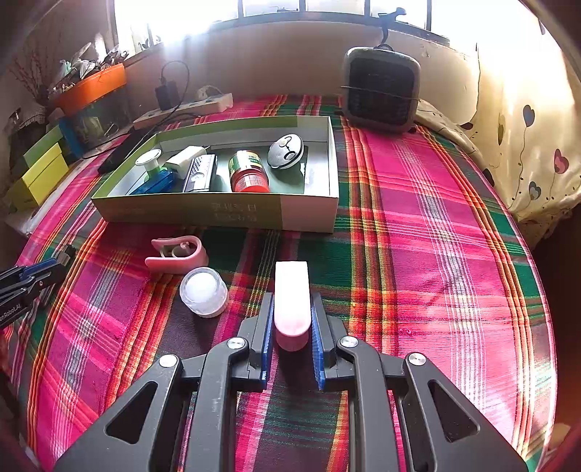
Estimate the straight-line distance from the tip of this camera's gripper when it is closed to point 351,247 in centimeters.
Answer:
6.0

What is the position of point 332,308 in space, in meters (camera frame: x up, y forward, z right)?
(-0.038, 0.127, 0.025)

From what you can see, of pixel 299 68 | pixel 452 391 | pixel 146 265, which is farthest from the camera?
pixel 299 68

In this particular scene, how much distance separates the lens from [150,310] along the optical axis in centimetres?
12.8

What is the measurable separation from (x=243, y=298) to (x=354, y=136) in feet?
0.838

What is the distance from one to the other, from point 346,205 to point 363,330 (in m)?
0.107

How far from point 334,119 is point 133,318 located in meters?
0.375

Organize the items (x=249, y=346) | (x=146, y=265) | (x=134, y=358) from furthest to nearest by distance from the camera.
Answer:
(x=146, y=265)
(x=134, y=358)
(x=249, y=346)

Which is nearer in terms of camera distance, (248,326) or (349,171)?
(248,326)

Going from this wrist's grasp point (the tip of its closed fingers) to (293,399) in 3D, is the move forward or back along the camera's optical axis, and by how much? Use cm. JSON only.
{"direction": "back", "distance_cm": 3.4}

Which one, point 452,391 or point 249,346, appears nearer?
point 452,391

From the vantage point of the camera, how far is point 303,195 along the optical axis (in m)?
0.139

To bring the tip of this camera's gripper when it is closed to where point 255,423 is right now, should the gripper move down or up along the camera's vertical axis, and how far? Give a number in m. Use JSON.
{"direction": "down", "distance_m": 0.056}

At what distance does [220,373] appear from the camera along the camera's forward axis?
62 mm

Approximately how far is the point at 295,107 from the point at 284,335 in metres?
0.406

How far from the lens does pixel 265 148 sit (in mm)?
246

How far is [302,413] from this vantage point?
3.53 inches

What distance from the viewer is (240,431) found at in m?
0.083

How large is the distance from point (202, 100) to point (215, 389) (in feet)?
1.724

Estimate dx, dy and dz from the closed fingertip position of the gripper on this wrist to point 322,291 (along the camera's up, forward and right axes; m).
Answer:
(0.007, 0.006, 0.020)

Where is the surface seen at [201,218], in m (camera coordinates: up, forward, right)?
(0.020, 0.166, -0.069)

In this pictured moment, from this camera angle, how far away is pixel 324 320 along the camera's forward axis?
9.4 centimetres

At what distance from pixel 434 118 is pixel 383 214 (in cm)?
33.7

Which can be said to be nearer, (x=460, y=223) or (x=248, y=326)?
(x=248, y=326)

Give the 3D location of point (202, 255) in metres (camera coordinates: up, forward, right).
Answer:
(-0.008, 0.141, -0.058)

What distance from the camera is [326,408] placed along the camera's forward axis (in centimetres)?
9.1

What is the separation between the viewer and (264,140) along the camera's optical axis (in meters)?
0.252
